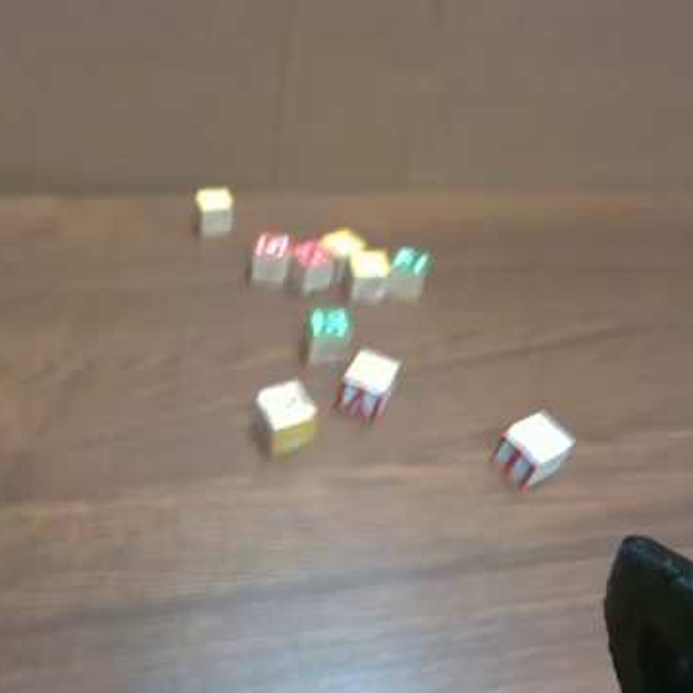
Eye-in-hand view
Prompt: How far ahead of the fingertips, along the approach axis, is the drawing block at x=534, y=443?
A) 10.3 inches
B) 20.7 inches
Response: A

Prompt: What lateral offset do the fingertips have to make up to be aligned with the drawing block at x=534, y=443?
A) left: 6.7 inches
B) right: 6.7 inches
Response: B

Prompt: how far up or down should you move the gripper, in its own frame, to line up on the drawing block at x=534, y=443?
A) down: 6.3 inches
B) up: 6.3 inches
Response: A

